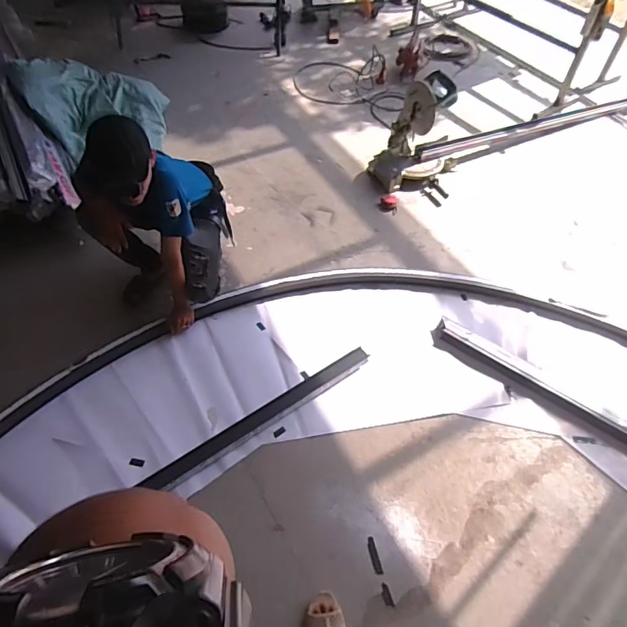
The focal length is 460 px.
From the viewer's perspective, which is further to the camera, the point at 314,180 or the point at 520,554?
the point at 314,180

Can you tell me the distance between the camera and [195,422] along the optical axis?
1636 millimetres

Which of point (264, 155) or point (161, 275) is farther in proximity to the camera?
point (264, 155)

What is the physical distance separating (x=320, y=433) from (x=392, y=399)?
31.0 centimetres

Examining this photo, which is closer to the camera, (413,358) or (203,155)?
(413,358)

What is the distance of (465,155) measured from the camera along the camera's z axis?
264.9cm

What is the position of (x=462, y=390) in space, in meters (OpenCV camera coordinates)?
(0.581, 0.301, 1.785)

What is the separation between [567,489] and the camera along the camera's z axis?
1.525 meters

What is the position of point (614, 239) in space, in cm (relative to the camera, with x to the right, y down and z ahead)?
(150.9, -36.9, 229.3)

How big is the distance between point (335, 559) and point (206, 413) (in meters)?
0.660

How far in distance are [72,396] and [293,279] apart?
1.010 metres

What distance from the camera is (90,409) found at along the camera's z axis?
165.8 cm

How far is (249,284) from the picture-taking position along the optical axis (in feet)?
6.763

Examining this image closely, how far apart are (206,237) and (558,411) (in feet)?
4.919

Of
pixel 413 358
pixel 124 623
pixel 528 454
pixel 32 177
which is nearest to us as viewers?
pixel 124 623

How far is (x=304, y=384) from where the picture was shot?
1.741 metres

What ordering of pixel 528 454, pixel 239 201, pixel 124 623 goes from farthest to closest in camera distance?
1. pixel 239 201
2. pixel 528 454
3. pixel 124 623

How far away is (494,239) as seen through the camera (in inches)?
90.65

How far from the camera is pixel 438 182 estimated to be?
248.2 centimetres

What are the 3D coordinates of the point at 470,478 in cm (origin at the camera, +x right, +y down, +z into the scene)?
(53.0, 55.6, 154.1)

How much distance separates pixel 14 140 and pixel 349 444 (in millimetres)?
2090

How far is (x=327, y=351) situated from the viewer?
1.816 metres

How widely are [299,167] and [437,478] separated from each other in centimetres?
188.0
